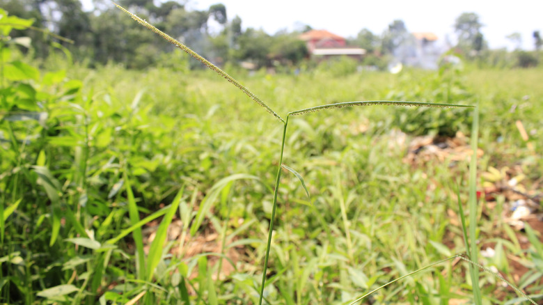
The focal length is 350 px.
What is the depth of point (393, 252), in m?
0.733
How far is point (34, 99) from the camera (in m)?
0.658
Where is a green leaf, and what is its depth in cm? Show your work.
Pixel: (137, 230)
Opposite edges: (126, 169), (143, 278)
Span in pixels = sqrt((143 - 126)**2 + (278 - 169)**2) = 110 px
Physical span ~ 17.0 cm
Distance = focal length * physical span / span in pixels = 350 * 17.0 / 110 = 54.1 cm
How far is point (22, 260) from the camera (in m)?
0.574
